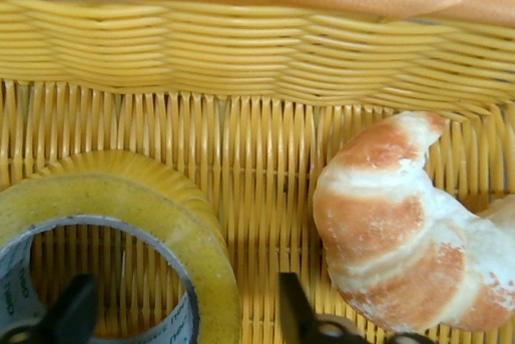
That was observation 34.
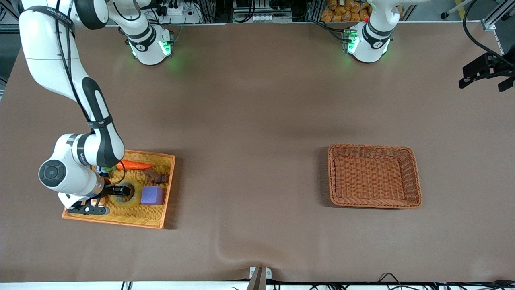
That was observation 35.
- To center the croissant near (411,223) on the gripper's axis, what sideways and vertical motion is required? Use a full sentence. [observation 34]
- The in-plane displacement between the gripper axis and the croissant near (411,223) amounts to 85 mm right and 32 mm up.
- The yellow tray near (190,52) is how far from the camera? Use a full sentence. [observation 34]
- The depth of the yellow tray near (190,52) is 139 mm.
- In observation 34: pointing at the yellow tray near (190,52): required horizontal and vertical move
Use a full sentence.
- For the TCP to aim directly at the yellow tray near (190,52), the required in-plane correction is 3 mm right and 95 mm up.
